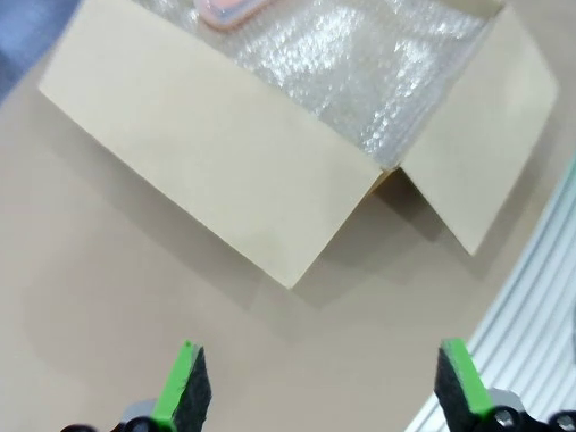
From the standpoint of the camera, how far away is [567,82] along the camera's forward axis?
460 millimetres

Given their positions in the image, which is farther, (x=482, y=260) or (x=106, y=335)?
(x=482, y=260)

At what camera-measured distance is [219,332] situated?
38.0 cm

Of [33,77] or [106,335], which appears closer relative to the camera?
[106,335]

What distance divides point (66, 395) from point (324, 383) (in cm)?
26.8

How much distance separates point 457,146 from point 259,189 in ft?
0.558

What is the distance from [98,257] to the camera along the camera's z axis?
38.7 cm

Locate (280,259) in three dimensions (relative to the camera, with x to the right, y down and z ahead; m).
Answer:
(-0.007, 0.036, 0.342)

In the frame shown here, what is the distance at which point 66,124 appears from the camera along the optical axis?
1.351 ft

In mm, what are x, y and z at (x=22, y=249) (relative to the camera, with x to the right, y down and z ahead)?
(-289, 33, 383)

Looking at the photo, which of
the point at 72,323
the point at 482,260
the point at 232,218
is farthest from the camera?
the point at 482,260

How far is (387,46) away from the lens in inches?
16.82

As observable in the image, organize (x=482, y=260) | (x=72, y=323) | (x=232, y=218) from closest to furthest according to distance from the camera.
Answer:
1. (x=232, y=218)
2. (x=72, y=323)
3. (x=482, y=260)

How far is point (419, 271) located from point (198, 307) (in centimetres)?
22.3

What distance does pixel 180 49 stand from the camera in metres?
0.331

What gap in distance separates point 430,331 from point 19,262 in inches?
17.37

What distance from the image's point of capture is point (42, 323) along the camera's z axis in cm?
37.0

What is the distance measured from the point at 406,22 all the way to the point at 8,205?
500 millimetres

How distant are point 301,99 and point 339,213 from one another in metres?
0.147

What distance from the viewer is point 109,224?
394 mm

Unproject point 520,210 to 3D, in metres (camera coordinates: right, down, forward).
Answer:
(0.266, -0.009, 0.420)

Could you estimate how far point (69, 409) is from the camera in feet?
1.163
